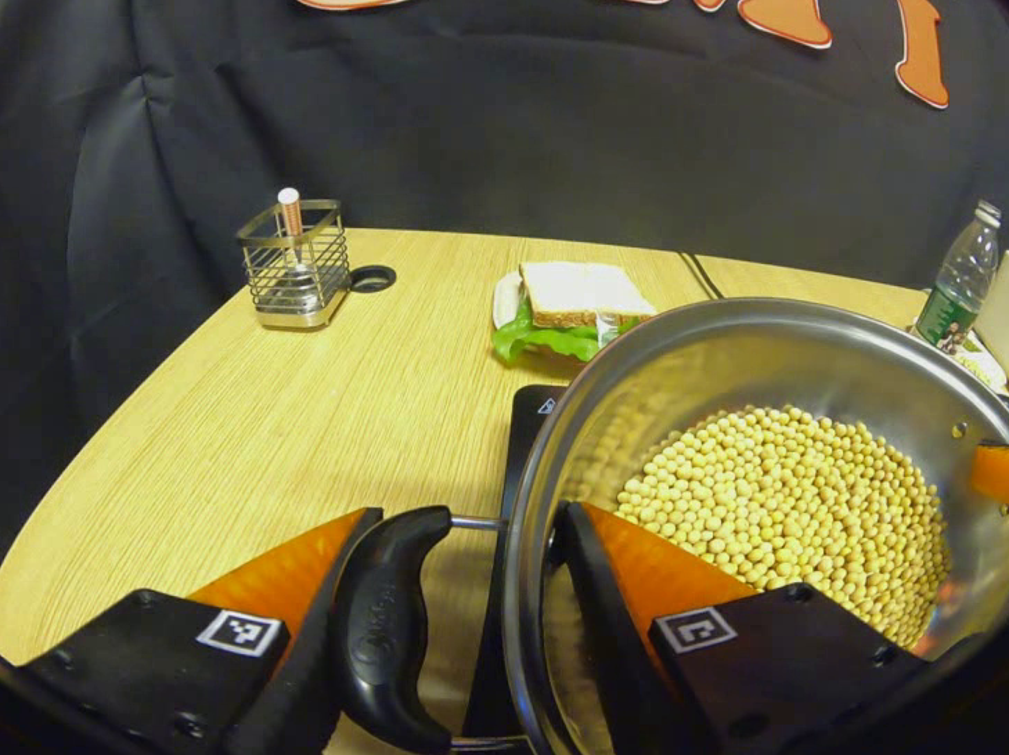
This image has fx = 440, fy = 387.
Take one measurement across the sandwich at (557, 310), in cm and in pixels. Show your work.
Real size: about 13.4 cm
Edges: (495, 313), (654, 307)
Size in pixels = sqrt((654 - 495)^2 + (313 - 307)^2) = 159 px
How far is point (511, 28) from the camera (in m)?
0.402
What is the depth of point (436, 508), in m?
0.132
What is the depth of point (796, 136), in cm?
39.3
